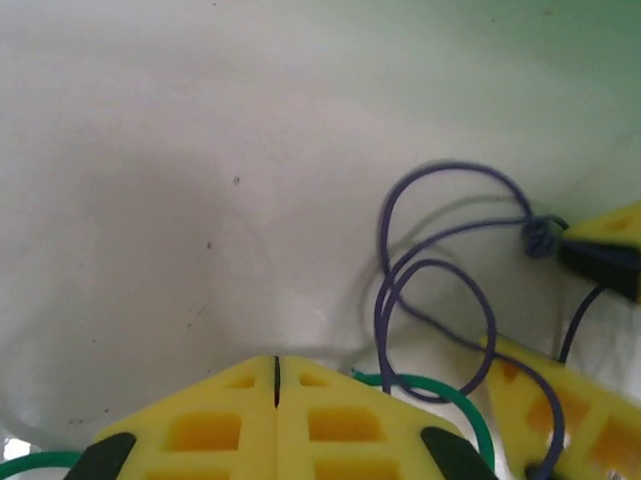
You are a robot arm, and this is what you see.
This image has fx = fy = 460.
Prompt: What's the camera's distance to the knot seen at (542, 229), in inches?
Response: approx. 5 in

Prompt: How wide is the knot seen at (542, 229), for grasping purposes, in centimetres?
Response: approx. 1 cm

